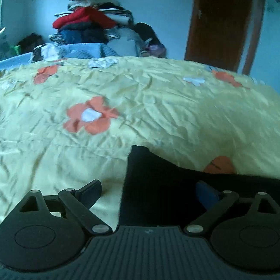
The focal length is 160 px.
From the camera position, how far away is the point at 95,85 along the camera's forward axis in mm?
320

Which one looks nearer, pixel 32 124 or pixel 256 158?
pixel 256 158

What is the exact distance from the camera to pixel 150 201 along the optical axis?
0.445 feet

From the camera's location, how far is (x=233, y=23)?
1489 millimetres

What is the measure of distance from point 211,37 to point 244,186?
2.290 meters

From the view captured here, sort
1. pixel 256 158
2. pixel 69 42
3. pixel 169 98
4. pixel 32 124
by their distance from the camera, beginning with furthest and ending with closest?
pixel 69 42
pixel 169 98
pixel 32 124
pixel 256 158

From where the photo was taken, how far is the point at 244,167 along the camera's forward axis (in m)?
0.173

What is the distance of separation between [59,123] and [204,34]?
7.383 ft

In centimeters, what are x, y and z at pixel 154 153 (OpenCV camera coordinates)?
(1.7, 1.6, 18.7)

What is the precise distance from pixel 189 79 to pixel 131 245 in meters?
0.388

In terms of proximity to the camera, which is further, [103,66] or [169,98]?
[103,66]

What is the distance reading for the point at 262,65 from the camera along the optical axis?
0.871 meters

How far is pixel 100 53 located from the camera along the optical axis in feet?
2.393

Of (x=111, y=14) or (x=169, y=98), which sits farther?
(x=111, y=14)

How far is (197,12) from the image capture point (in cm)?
149.7

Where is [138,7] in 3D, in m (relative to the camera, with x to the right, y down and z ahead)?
(-0.056, -1.745, 1.573)

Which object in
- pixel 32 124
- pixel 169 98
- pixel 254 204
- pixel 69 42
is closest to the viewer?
pixel 254 204

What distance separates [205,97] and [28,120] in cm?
34.1

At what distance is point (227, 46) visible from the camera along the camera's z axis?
1.743 metres

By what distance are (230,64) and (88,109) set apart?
2450 mm

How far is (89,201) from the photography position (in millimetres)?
120

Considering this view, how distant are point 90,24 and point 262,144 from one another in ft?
5.462

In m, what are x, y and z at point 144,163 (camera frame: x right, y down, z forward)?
(0.005, 0.024, 0.166)
